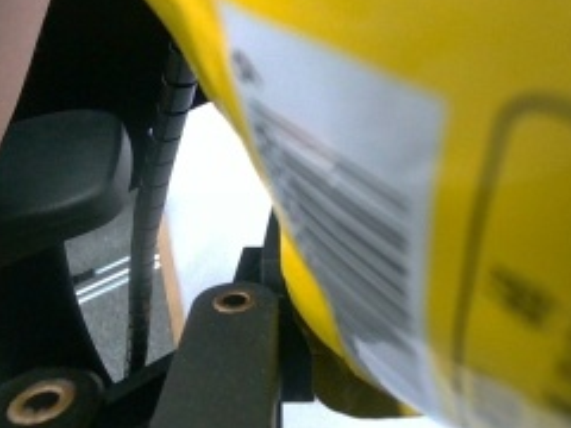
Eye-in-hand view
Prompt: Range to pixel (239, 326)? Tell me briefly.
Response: Close to 8.1 centimetres.

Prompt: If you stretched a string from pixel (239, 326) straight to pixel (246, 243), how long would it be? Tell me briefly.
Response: Estimated: 18.7 centimetres.

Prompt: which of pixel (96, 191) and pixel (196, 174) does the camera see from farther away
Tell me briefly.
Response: pixel (196, 174)

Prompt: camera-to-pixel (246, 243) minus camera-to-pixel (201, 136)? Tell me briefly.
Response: Something like -7.4 centimetres.

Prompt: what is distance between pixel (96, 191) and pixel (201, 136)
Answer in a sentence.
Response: They're about 12.2 centimetres apart.

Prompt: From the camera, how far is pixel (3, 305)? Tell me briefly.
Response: Roughly 27.8 centimetres from the viewpoint.

